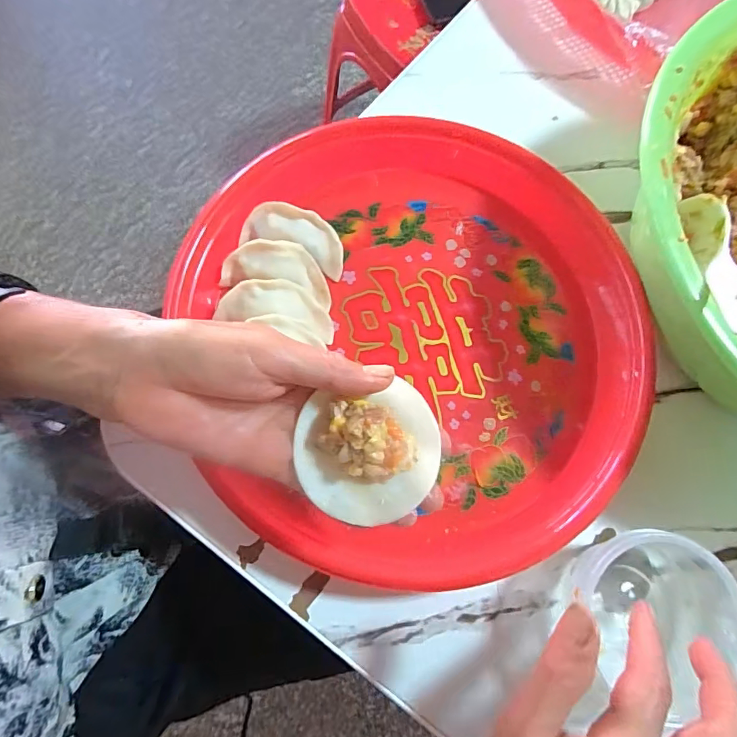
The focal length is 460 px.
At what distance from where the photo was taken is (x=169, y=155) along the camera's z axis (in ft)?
3.56

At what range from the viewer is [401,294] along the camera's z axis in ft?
1.10

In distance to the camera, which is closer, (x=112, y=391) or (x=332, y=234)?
(x=112, y=391)

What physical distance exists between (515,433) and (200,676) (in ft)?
1.14

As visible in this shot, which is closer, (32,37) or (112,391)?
(112,391)

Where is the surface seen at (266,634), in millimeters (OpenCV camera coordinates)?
(-94, 246, 420)

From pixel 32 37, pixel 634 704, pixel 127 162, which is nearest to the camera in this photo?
pixel 634 704

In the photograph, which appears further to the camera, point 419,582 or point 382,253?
point 382,253

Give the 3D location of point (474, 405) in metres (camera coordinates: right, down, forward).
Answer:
(0.075, 0.026, 0.319)

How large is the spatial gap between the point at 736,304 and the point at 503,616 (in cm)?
22.3

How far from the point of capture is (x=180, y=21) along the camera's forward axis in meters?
1.20

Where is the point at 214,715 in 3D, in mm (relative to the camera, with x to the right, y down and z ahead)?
(-276, 627, 818)

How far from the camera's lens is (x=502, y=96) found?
393mm

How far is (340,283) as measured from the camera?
33.5 cm

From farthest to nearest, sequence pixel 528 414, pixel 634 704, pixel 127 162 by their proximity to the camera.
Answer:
1. pixel 127 162
2. pixel 528 414
3. pixel 634 704

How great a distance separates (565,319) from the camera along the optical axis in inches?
13.28

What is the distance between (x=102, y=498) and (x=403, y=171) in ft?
1.07

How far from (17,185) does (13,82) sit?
37.1cm

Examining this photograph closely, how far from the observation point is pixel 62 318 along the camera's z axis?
0.745ft

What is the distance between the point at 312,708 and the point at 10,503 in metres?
0.83

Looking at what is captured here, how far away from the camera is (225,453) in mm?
223

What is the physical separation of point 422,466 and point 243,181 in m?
0.23

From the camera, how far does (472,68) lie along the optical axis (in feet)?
1.28
